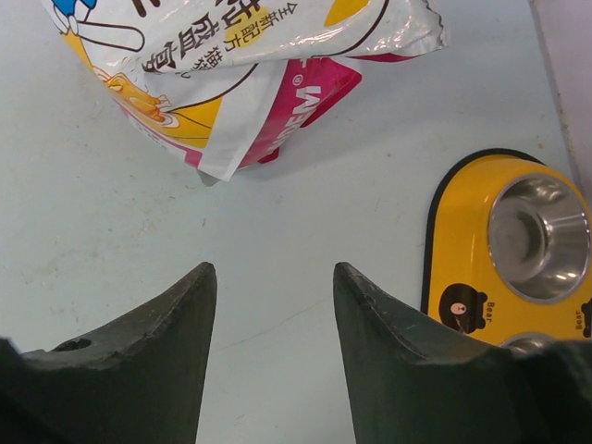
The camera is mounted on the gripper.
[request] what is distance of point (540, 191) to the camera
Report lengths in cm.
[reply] 46.2 cm
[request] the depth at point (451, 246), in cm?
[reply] 43.2 cm
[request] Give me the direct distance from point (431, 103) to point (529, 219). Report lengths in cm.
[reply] 18.0 cm
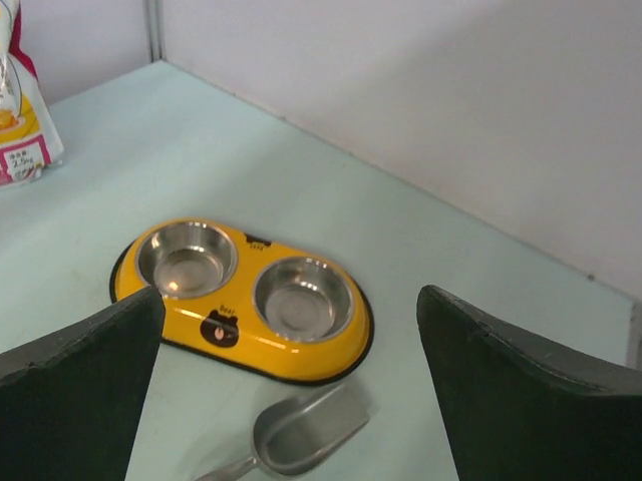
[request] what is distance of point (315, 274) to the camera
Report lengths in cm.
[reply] 63.0 cm
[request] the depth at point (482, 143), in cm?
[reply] 77.0 cm
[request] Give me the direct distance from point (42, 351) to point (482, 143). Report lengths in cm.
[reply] 78.6 cm
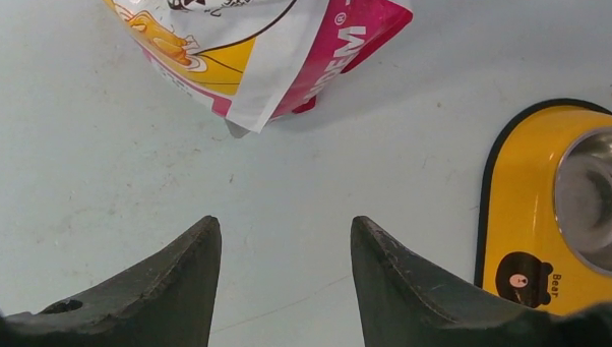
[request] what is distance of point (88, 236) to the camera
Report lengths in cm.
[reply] 34.3 cm
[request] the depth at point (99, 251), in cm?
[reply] 34.4 cm
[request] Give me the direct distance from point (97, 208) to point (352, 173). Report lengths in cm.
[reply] 22.0 cm
